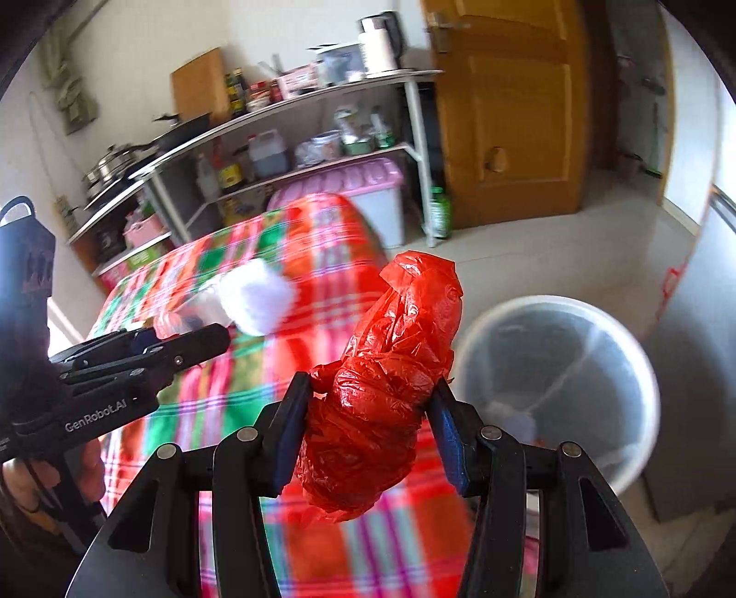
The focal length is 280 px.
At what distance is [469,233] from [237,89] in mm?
1274

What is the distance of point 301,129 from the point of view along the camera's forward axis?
113.2cm

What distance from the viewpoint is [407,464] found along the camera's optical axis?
0.100m

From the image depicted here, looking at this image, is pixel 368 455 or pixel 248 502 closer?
pixel 248 502

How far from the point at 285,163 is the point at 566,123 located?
1.324m

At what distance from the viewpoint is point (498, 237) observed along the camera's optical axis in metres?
1.141

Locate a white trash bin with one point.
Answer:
(559, 391)

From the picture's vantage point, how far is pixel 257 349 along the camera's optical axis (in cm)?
26.3

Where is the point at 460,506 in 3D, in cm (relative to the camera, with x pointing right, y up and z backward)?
(6.0, -12.6, -14.2)

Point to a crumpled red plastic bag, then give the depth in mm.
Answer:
[391,387], 97 mm

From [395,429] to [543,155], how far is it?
54.89 inches

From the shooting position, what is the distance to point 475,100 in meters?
0.815

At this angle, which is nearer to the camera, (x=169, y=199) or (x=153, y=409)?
(x=153, y=409)

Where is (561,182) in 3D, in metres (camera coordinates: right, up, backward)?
(0.970, 0.626, -1.051)

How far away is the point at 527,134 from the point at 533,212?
1.327ft

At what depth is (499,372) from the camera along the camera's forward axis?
349 mm

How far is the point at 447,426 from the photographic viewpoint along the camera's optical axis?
84 mm

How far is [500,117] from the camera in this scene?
861 mm

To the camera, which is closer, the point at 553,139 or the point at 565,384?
the point at 565,384
